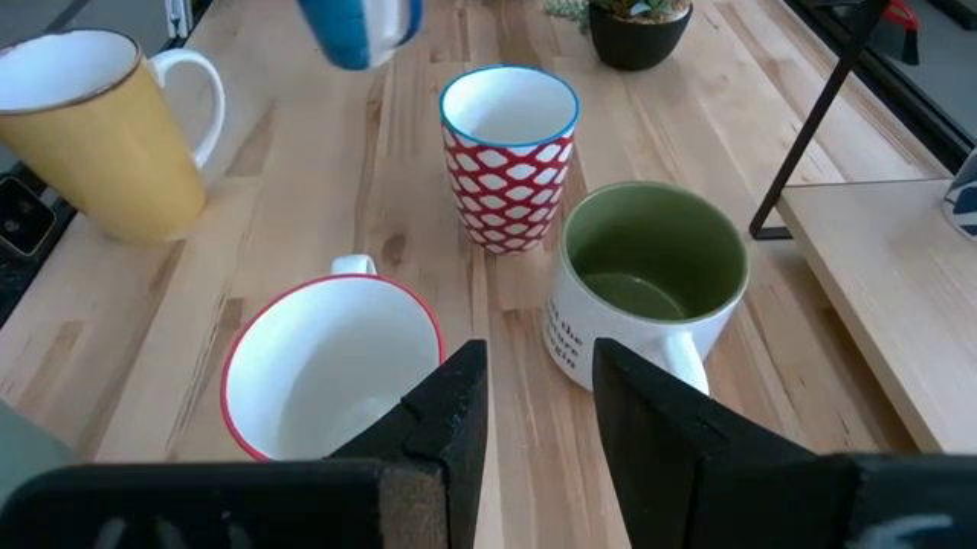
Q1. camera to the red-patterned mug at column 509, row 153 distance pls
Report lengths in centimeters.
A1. Maybe 27.3 cm.

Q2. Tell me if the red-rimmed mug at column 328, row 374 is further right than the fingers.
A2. no

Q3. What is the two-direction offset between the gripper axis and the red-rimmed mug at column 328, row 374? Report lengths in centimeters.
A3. To line the gripper up with the red-rimmed mug at column 328, row 374 in its own frame, it should move 9.6 cm to the left and 7.8 cm down.

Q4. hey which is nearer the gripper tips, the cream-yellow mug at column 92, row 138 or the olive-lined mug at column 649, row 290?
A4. Looks like the olive-lined mug.

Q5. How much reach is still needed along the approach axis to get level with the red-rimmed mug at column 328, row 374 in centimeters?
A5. 12.0 cm ahead.

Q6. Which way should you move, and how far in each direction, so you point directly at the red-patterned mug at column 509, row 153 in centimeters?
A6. Go 0.4 cm to the left and 2.4 cm up.

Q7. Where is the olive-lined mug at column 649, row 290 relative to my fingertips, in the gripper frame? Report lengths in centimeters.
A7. The fingertips will meet the olive-lined mug at column 649, row 290 after a gripper-frame move of 9.1 cm to the right, 6.9 cm down and 21.0 cm forward.

